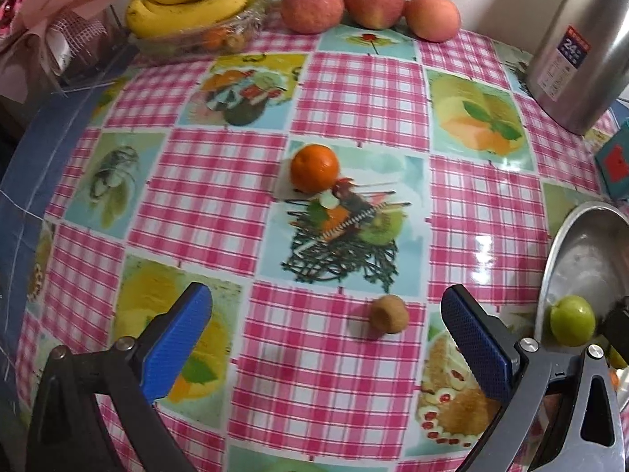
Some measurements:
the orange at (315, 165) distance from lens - 192 mm.
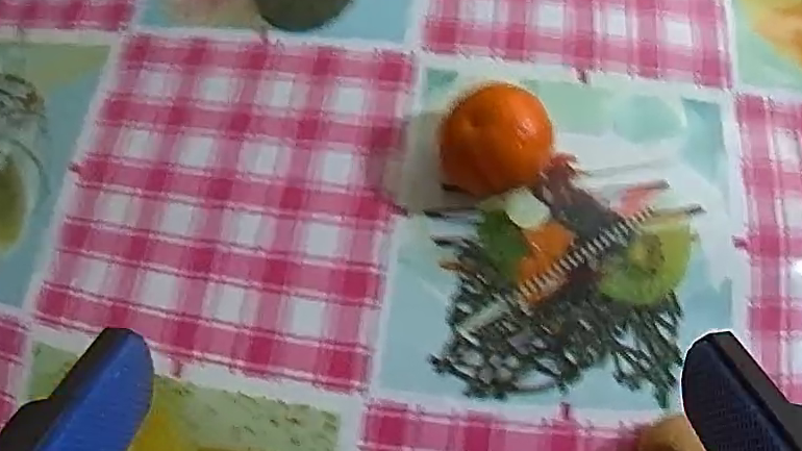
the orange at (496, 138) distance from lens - 194 mm.
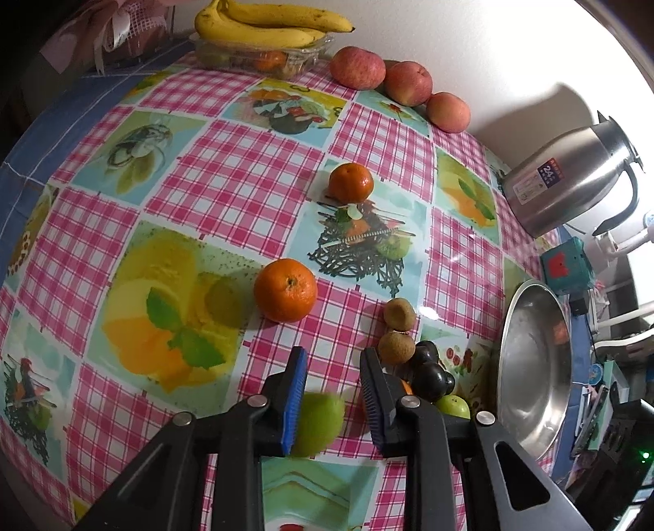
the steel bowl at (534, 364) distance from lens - 248 mm.
